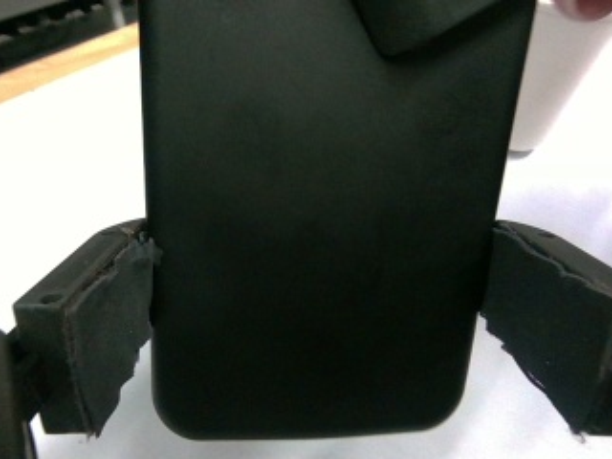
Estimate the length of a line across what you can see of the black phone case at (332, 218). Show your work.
Physical span ~ 7.3 cm
Edges: (150, 218), (492, 218)
Span in pixels = 492 - 150 = 342 px
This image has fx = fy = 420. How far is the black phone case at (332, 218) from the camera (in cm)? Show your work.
Distance = focal length * physical span / span in pixels = 420 * 7.3 / 342 = 9.0 cm
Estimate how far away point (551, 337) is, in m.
0.074
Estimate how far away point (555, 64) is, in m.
0.228
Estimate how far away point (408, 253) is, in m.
0.088
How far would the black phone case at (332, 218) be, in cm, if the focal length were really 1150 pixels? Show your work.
Distance = focal length * physical span / span in pixels = 1150 * 7.3 / 342 = 24.5 cm
